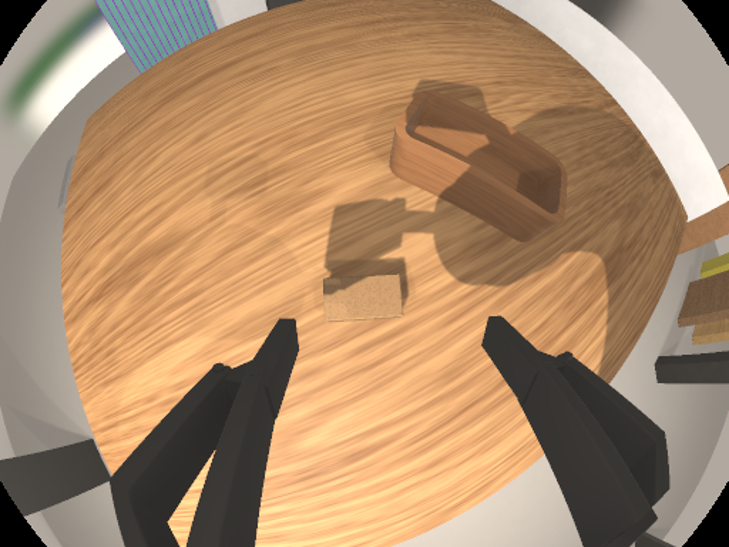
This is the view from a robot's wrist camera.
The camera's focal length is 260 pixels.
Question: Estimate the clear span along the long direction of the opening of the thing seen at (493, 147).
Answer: 14.8 centimetres

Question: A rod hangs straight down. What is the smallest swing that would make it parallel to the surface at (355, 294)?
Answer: 90 deg

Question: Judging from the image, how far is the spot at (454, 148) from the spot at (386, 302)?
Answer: 17.3 centimetres

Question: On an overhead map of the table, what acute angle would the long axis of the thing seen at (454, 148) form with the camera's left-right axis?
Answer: 27 deg

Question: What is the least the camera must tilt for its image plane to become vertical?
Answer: 77 deg

